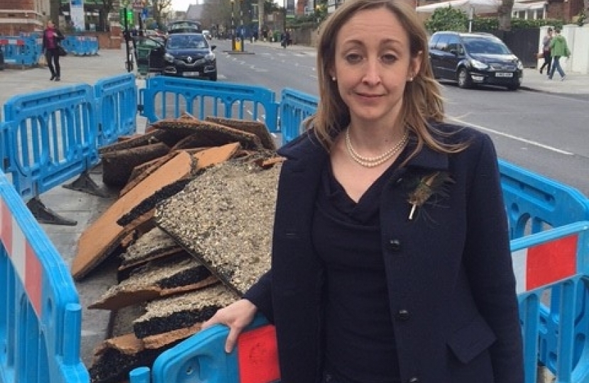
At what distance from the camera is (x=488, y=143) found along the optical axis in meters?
1.77

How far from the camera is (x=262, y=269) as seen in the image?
3914 mm

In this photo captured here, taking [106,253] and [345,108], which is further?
[106,253]

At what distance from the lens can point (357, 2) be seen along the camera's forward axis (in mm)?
1751

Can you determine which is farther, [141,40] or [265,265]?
[141,40]

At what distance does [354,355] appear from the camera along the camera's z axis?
71.4 inches

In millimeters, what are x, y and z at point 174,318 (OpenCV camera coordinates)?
(-583, 621, 3570)

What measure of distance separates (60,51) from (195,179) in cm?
2201

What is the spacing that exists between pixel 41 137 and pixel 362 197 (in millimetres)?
5431

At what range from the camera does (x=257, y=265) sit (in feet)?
13.0

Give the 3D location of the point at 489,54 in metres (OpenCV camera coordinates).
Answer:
(6.23, -4.37, 23.44)

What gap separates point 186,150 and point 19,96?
1.54 m

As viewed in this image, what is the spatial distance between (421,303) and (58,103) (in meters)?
5.81

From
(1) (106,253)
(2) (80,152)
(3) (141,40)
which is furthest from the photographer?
(3) (141,40)

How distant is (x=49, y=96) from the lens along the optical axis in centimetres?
667

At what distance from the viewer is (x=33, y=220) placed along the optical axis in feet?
8.36

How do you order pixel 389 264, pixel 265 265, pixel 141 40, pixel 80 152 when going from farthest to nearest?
pixel 141 40 → pixel 80 152 → pixel 265 265 → pixel 389 264

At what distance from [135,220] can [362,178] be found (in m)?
3.64

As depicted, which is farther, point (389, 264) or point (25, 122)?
point (25, 122)

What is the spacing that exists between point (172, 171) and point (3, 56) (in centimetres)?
2437

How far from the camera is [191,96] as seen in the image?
32.3 feet

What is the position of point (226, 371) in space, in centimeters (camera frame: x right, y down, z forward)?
(-17, 46, 187)

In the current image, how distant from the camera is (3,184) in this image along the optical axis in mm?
3104
